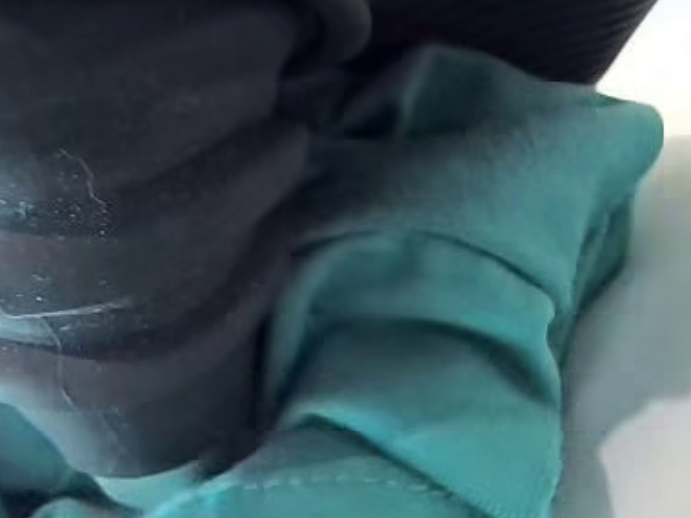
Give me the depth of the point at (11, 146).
It's 4.3 cm away.
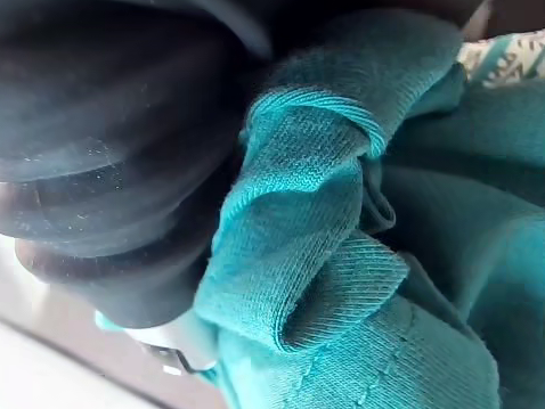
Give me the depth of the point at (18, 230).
It's 6.3 cm away.
